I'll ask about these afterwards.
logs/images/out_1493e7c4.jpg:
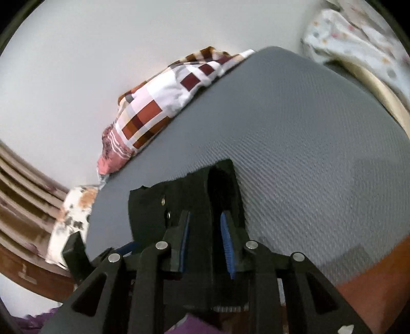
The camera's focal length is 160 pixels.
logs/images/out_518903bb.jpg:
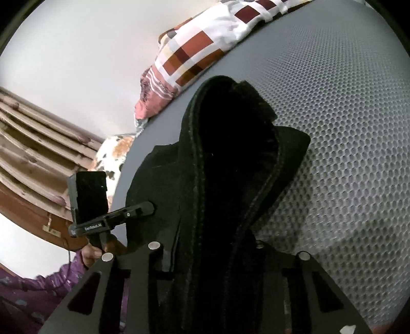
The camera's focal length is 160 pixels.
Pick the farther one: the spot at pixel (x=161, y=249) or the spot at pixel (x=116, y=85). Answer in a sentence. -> The spot at pixel (x=116, y=85) is the farther one.
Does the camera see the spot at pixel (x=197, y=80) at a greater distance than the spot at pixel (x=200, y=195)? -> Yes
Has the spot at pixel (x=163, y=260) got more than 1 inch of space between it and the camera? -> Yes
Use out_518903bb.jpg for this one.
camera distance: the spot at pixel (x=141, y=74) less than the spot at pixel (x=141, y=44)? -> No
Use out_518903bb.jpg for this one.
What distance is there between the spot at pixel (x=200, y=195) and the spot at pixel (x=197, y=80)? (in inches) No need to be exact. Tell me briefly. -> Best guess: 15 inches.
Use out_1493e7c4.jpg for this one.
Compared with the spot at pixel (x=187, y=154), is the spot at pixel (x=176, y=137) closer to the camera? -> No
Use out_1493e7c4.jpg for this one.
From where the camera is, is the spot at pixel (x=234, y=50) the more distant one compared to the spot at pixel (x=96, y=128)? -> No
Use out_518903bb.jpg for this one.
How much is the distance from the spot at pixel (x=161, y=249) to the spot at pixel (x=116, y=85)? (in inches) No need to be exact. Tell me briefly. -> About 32 inches, straight-line.
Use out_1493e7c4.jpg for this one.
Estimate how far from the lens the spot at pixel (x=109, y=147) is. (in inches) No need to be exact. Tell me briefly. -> 21 inches.
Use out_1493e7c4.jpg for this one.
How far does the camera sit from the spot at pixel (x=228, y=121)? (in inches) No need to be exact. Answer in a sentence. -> I'd say 13 inches.
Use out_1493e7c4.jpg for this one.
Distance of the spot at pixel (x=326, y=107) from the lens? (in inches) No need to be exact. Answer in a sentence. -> I'd say 7 inches.
